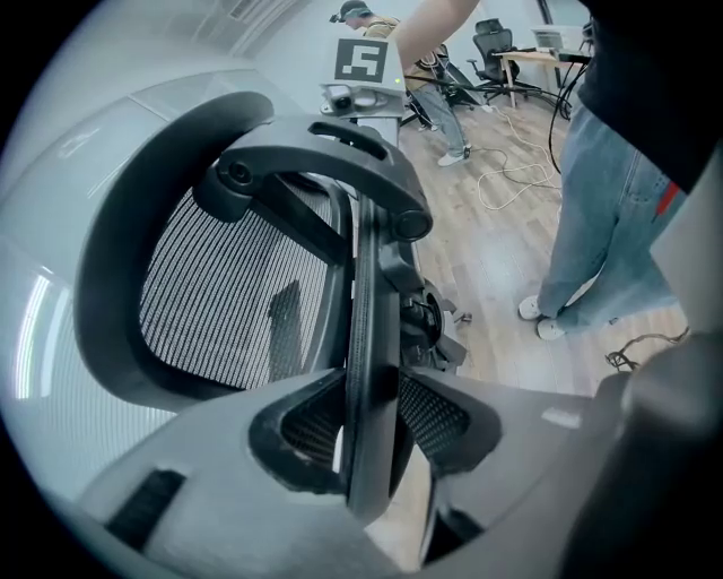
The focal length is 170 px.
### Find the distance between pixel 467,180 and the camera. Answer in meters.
1.196 meters

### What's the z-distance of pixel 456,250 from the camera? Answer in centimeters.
107.3 centimeters

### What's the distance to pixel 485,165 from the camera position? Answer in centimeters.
112.3 centimeters

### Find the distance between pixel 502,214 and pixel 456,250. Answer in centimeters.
42.9 centimeters

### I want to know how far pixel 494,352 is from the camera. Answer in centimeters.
74.2 centimeters

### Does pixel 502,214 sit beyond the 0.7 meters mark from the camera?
yep

